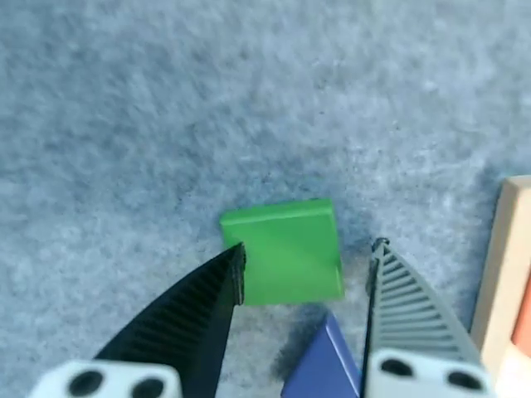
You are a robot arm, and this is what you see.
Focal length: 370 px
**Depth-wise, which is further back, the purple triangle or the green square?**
The purple triangle.

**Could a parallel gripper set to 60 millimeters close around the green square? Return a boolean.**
True

